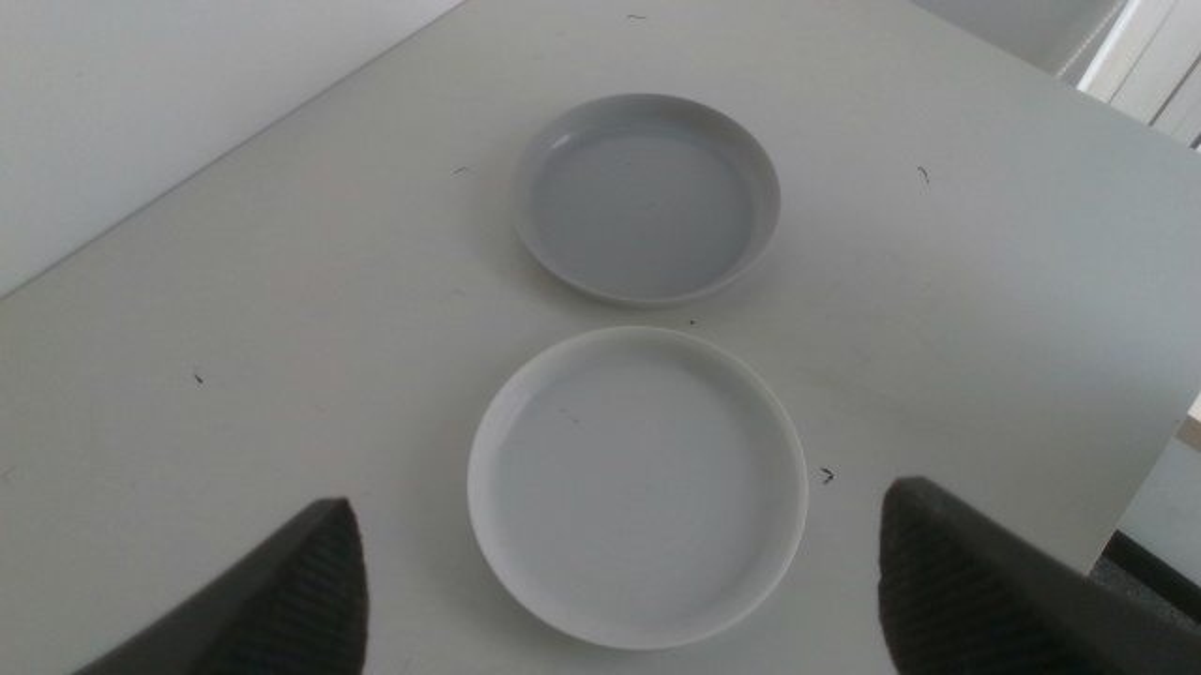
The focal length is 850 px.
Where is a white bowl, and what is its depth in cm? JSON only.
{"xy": [638, 480], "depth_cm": 49.1}
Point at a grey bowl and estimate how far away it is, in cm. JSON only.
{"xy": [648, 195], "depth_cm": 63.7}
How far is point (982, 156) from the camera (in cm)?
65.4
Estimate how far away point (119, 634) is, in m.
0.452
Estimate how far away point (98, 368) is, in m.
0.543
